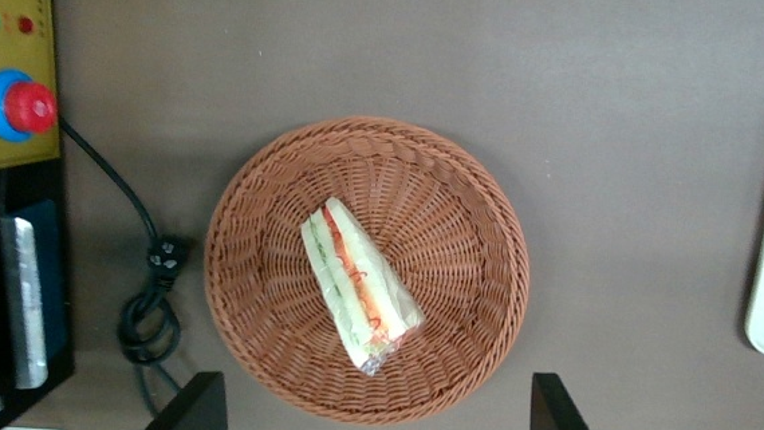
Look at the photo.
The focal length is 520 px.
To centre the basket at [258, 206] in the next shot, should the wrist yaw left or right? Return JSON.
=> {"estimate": "left"}
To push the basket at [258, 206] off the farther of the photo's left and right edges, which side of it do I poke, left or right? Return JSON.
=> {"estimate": "left"}
